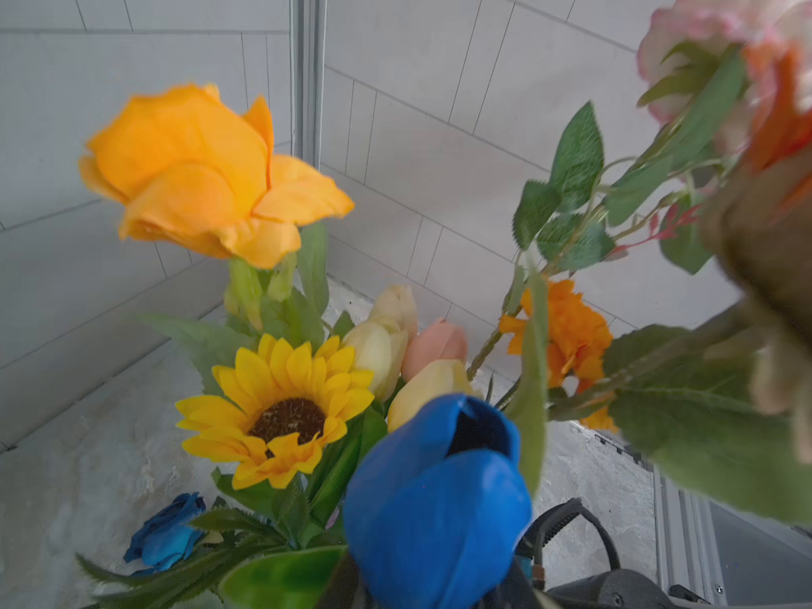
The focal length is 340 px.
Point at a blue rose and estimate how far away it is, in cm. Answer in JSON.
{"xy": [164, 540], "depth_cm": 28.9}
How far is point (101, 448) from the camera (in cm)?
36.0
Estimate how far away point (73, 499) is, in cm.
32.8
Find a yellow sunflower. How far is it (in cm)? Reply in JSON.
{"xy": [296, 396], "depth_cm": 14.5}
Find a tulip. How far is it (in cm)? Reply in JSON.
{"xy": [441, 341], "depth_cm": 17.0}
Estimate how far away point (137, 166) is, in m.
0.103
